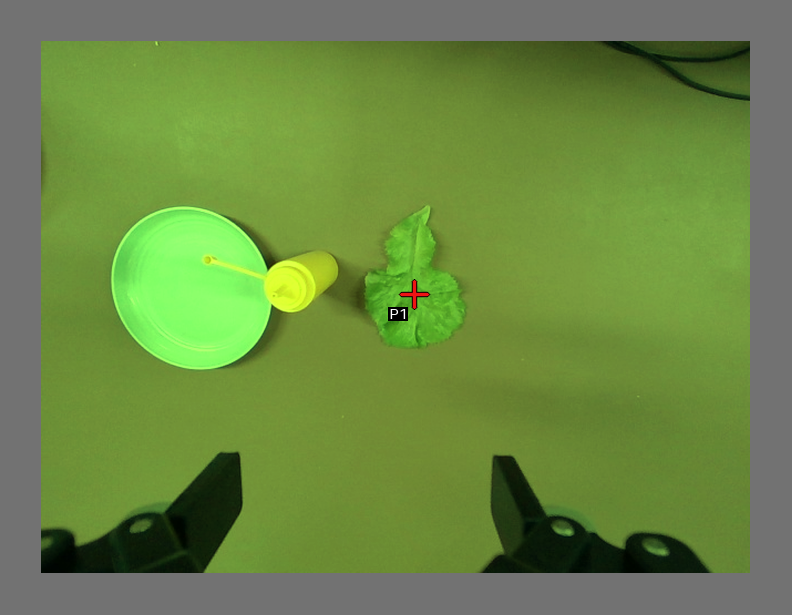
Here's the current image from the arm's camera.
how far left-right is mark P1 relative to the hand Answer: right 33mm
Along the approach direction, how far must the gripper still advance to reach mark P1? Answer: 362mm
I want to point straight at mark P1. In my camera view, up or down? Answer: up
